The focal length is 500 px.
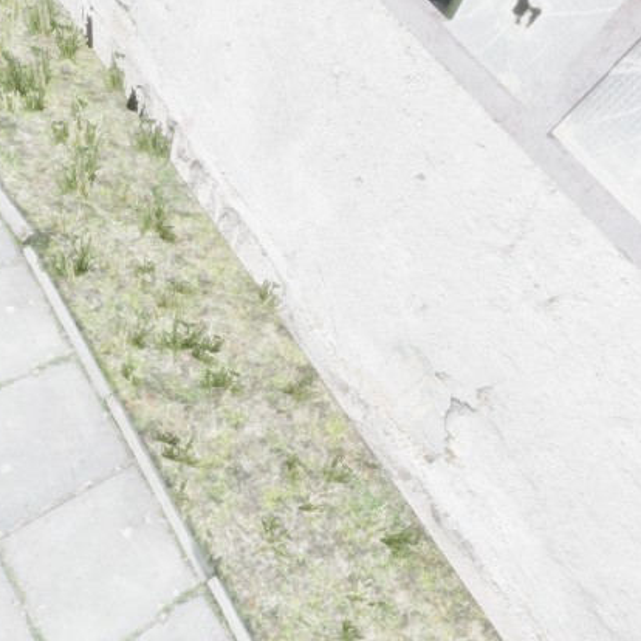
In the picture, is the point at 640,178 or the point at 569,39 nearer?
the point at 640,178

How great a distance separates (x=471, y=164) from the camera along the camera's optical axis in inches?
109

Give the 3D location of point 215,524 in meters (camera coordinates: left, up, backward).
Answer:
(0.80, -1.53, -3.67)

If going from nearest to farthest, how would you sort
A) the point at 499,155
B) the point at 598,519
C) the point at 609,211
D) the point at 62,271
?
the point at 609,211 → the point at 499,155 → the point at 598,519 → the point at 62,271

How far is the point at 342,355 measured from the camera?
4.28 m

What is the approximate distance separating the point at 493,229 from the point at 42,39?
553cm

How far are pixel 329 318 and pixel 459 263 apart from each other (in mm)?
1415

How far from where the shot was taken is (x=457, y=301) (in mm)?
3190

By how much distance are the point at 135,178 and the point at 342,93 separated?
7.51ft

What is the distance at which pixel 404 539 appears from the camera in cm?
385

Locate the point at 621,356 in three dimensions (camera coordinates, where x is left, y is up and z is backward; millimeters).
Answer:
(-1469, -178, -2601)

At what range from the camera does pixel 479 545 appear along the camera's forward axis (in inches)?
155

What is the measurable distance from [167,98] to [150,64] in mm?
388

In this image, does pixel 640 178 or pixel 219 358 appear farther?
pixel 640 178

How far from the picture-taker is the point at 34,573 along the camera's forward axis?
3069 mm

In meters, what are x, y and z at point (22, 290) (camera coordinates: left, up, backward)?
(2.49, 0.25, -3.91)

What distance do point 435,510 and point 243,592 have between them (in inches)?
65.3

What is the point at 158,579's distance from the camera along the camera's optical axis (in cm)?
335

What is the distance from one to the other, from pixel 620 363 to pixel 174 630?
3152 millimetres

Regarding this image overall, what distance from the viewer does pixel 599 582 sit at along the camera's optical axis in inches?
127

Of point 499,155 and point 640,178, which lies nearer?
point 499,155

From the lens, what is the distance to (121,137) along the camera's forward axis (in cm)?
512

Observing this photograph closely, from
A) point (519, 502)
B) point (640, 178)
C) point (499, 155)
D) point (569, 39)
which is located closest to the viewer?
point (499, 155)
